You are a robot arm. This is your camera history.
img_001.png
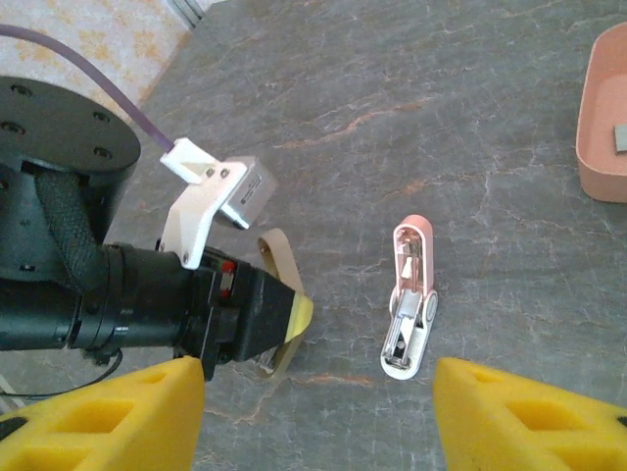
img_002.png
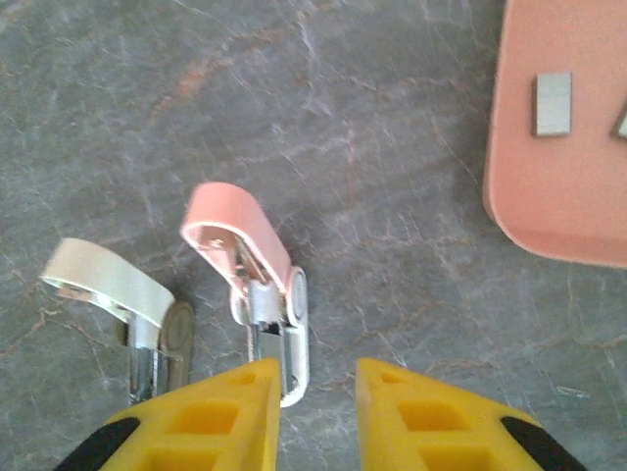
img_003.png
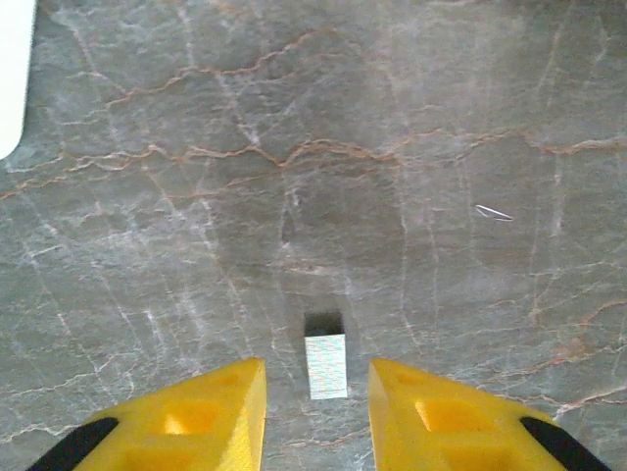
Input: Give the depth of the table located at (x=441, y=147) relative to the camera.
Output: 10.0 centimetres.
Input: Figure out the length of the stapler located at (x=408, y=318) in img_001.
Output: 11.4 centimetres.
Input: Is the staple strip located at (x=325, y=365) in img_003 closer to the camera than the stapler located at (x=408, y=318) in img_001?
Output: Yes.
